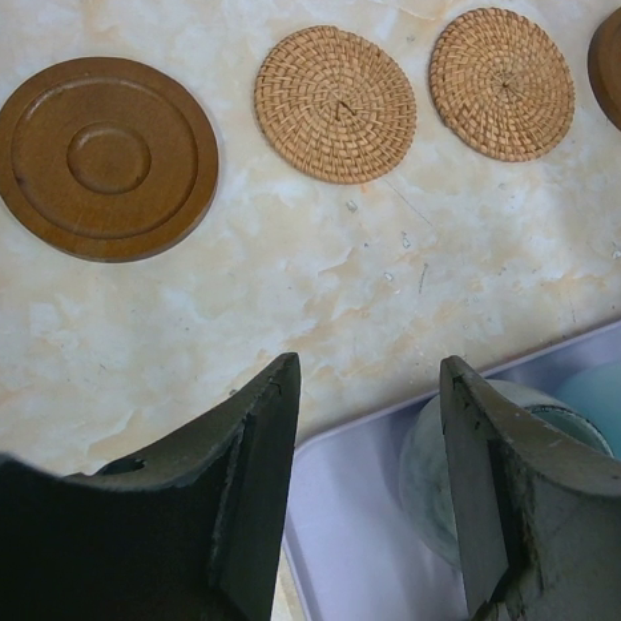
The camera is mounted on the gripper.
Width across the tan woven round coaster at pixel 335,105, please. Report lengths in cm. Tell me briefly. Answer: Best guess: 9.8 centimeters.
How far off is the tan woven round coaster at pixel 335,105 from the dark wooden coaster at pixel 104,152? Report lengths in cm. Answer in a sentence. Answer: My estimate is 13.1 centimeters.
